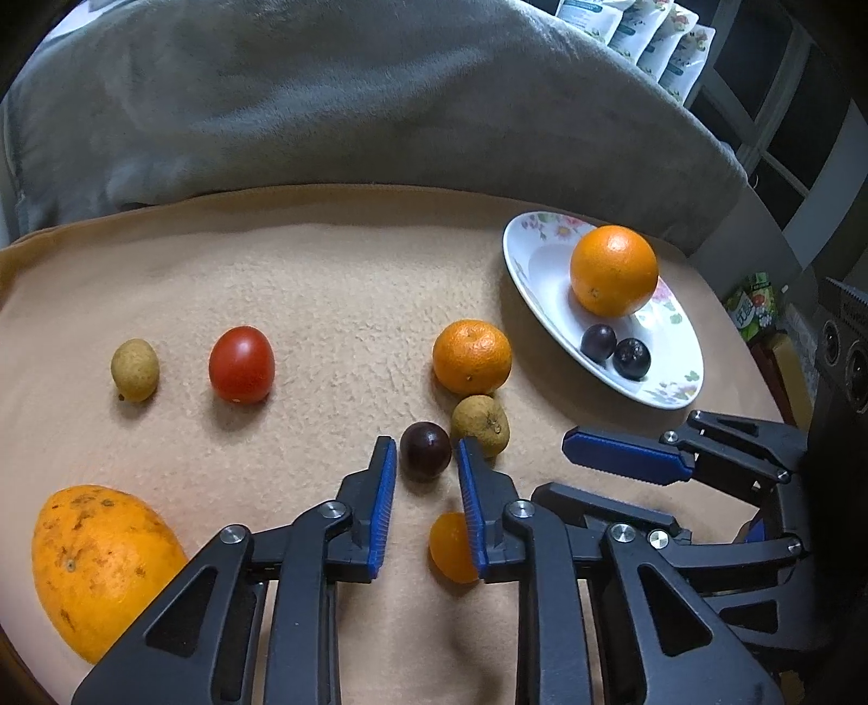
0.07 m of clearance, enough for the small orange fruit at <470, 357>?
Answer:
yes
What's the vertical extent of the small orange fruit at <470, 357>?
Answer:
~0.028 m
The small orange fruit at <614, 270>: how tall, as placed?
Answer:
~0.061 m
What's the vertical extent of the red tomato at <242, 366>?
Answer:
~0.025 m
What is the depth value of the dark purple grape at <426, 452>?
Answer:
~0.124 m
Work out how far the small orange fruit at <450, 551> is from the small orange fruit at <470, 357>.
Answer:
~0.079 m
